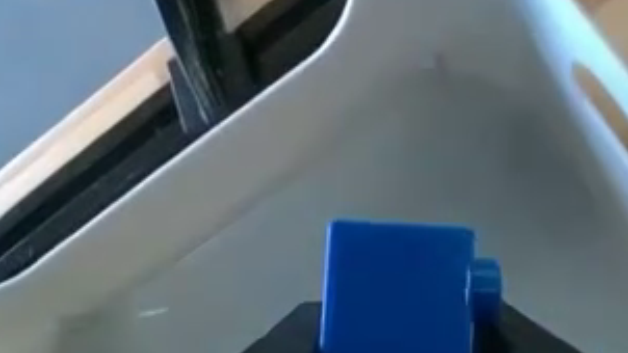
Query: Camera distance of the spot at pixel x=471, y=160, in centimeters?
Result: roughly 20.3 cm
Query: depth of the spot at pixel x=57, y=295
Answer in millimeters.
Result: roughly 209 mm
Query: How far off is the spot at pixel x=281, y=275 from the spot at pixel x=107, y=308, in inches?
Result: roughly 2.6 in
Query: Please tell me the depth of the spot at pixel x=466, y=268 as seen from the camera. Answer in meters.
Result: roughly 0.091 m
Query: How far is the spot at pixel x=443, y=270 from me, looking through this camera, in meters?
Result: roughly 0.091 m
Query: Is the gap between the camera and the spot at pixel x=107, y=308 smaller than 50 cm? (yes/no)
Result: yes
